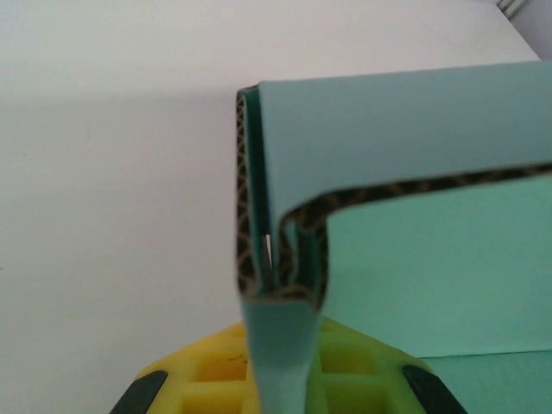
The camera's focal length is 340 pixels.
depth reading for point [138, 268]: 21.9 centimeters
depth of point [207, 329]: 21.6 centimeters
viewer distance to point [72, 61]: 27.5 centimeters
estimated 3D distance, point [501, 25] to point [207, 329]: 75.7 centimeters
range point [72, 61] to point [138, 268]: 18.6 centimeters
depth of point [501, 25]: 63.2 centimeters
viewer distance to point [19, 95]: 24.6 centimeters
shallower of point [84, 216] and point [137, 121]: point [84, 216]
